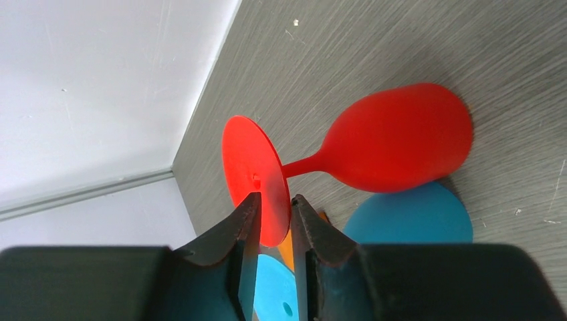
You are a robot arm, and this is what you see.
How far back from pixel (x=161, y=282) is pixel (x=83, y=215) along the optical axis? Measure in cm.
Roughly 79.6 cm.

Tell me the distance from the viewpoint to pixel (x=114, y=138). Measure in cm.
Looks like 65.4 cm.

How far does pixel (x=170, y=144) lie from the point of view of this shot? Measure in cm.
That's 80.6 cm.

